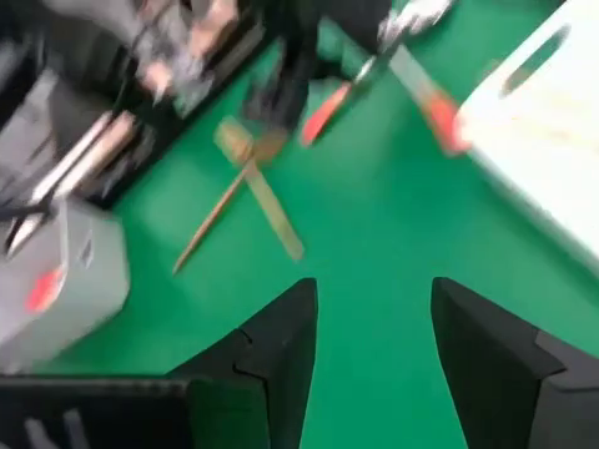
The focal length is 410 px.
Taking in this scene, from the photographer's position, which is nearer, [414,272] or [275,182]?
[414,272]

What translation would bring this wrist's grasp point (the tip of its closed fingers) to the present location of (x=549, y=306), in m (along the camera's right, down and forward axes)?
(0.147, 0.036, 0.149)

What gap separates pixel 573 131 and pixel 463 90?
12.0 centimetres

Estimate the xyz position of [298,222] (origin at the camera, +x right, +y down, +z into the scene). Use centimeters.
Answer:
(0.0, -0.2, 39.4)

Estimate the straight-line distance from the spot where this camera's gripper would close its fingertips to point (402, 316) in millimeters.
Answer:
217

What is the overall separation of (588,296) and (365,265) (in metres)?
0.164

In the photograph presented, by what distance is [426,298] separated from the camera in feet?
0.996

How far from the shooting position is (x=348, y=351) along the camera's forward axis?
325 millimetres

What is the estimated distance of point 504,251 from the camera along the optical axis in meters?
0.282

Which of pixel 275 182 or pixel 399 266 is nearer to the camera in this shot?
pixel 399 266

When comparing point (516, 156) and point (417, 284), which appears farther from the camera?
point (417, 284)

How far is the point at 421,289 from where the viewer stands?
1.011ft

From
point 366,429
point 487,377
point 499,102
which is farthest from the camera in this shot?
point 366,429

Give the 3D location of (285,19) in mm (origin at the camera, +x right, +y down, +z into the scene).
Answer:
(-9, -140, 277)

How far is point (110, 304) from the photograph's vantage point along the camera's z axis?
1.585 feet

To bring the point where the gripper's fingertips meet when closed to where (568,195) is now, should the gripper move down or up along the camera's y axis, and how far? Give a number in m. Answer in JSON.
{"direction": "up", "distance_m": 0.038}

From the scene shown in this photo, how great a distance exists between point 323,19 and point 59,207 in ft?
1.258

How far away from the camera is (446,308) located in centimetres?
8.9

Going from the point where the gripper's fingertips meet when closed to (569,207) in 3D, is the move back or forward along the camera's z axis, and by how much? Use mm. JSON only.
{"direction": "forward", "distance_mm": 139}

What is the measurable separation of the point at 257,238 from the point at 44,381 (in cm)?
37.7

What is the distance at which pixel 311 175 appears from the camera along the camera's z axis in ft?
1.329

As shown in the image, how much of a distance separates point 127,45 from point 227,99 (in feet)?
0.397

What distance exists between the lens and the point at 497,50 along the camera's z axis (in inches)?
13.16

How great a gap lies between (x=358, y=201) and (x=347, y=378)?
0.151 meters

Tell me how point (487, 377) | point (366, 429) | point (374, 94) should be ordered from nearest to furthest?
1. point (487, 377)
2. point (366, 429)
3. point (374, 94)

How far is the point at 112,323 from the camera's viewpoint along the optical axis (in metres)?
0.498

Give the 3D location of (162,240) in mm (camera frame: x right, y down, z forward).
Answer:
(-160, 19, 497)
